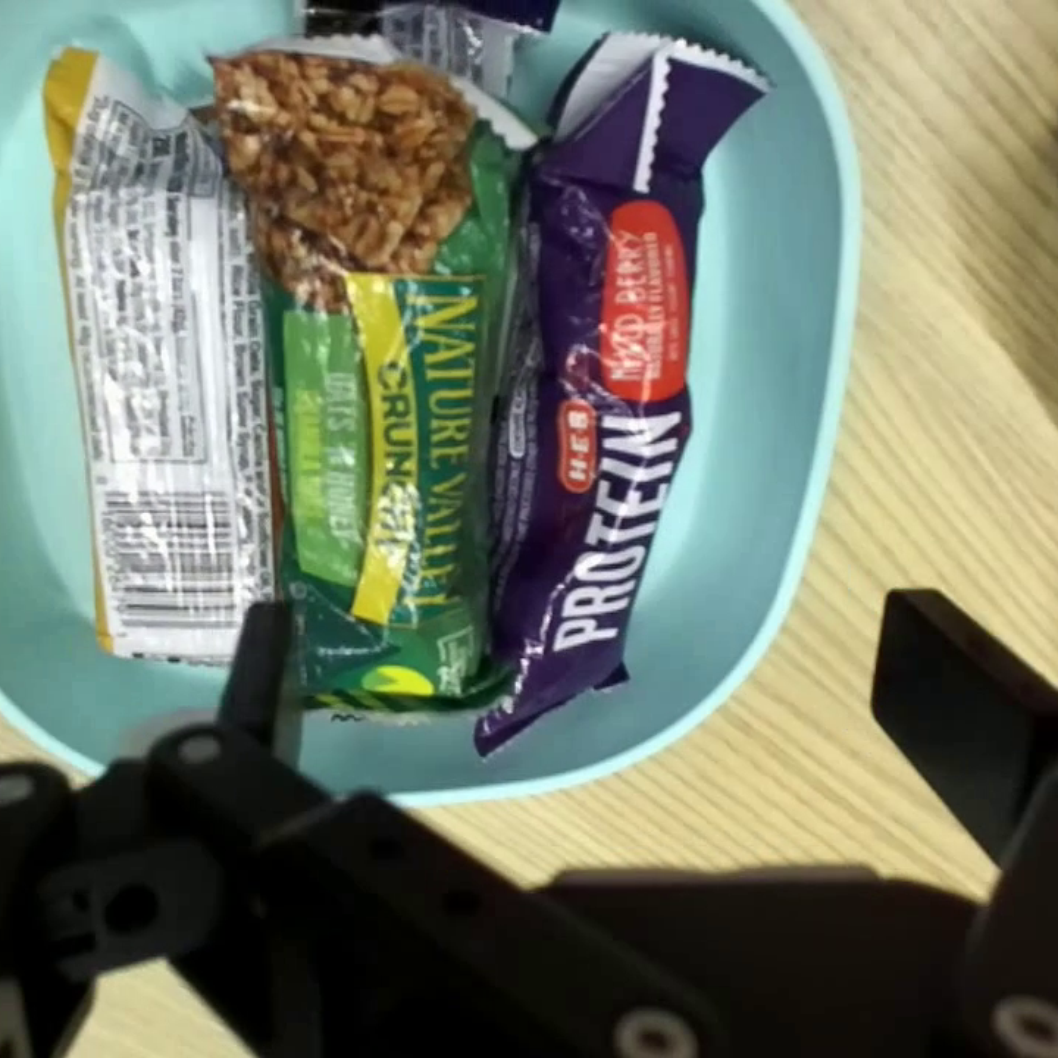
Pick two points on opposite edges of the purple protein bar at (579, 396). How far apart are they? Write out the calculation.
Actual span ≈ 3.7 cm
Opposite edges: (509, 381), (691, 422)
Span in the image = √((691 - 509)² + (422 - 381)²) = 187 px
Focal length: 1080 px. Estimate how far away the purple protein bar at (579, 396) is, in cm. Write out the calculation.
Distance = focal length · actual span / span in the image = 1080 · 3.7 / 187 = 21.4 cm
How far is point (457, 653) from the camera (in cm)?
22.9
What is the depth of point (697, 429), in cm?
24.5
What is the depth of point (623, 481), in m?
0.213
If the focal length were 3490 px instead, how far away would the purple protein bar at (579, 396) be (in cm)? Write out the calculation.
Distance = focal length · actual span / span in the image = 3490 · 3.7 / 187 = 69.1 cm
